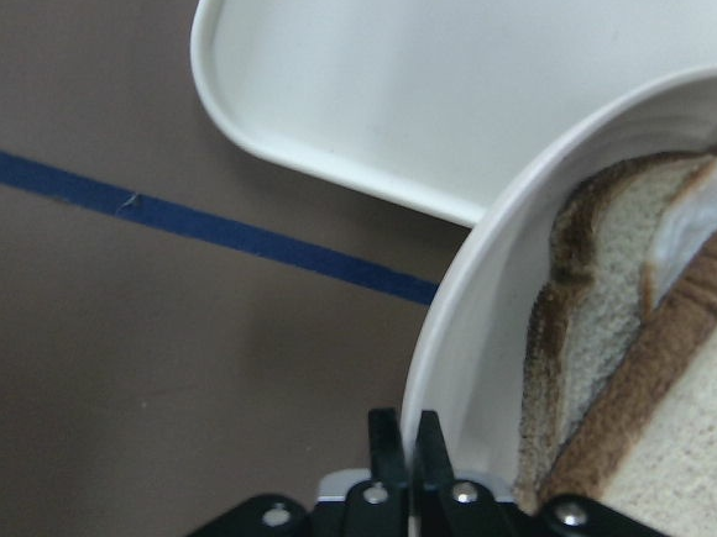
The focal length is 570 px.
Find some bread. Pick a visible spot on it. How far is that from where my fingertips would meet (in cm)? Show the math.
Where the fingertips would meet: pixel (401, 448), depth ≈ 16.0 cm
Bread: pixel (602, 235), depth ≈ 15.9 cm
Forward = object depth − fingertip depth = 15.9 − 16.0 = -0.1 cm
Right of the fingertips ≈ 5.5 cm
Down from the fingertips ≈ -6.0 cm
Straight-line distance = √(forward² + right² + down²) = √((-0.1)² + 5.5² + (-6.0)²) = 8.1 cm
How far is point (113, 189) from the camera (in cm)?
19.1
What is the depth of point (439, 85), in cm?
21.7
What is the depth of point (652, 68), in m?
0.245
